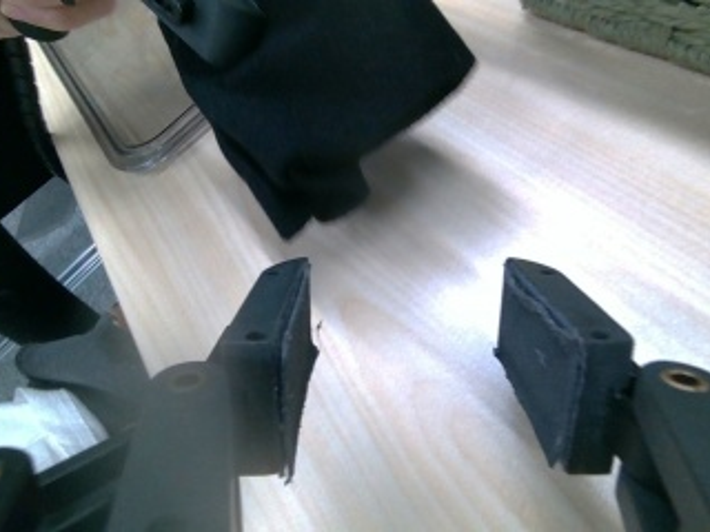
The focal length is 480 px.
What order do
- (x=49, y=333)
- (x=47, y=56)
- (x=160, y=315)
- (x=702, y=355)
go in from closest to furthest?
(x=702, y=355)
(x=160, y=315)
(x=47, y=56)
(x=49, y=333)

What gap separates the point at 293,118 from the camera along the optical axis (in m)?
0.134

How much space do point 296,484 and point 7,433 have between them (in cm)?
22.3

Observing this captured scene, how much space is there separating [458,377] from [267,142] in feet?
0.281

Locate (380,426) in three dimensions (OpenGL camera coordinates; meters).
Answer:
(0.007, -0.045, -0.136)

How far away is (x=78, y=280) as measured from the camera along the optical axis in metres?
1.345

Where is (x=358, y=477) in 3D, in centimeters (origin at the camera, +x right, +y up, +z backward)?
(0.1, -5.8, -13.2)

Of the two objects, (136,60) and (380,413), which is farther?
(136,60)

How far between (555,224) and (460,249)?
0.096 feet

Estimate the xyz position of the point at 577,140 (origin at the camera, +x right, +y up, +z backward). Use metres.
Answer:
(0.072, 0.041, -0.154)

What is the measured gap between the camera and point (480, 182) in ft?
0.527

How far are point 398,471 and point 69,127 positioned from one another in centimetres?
28.7

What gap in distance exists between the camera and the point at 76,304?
17.90 inches

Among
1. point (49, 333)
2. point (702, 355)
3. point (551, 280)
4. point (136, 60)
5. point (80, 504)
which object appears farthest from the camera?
point (49, 333)

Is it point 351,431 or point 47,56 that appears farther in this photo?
point 47,56

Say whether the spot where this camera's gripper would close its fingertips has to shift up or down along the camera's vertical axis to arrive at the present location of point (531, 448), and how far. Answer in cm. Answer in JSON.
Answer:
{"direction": "down", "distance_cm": 3.7}

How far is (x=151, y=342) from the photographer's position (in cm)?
18.6

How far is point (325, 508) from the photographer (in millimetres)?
131

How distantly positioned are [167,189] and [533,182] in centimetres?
16.4

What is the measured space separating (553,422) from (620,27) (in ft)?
0.479

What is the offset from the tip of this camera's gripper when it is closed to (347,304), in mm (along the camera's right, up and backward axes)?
(-14, -5, -47)

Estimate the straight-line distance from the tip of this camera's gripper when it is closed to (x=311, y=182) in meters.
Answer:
0.050

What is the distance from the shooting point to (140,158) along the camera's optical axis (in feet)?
0.777

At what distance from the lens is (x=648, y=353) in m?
0.117

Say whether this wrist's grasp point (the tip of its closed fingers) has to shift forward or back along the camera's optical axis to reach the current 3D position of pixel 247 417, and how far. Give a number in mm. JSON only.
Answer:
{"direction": "back", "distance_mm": 38}

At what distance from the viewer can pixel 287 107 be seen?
0.134 m

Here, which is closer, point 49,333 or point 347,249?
point 347,249
